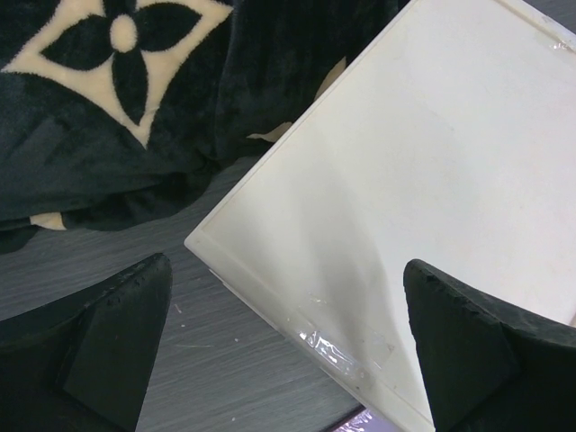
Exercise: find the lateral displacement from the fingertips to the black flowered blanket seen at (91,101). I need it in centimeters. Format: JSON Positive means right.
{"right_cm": -14.3}
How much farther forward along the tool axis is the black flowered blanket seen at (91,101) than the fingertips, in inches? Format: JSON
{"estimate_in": 6.4}
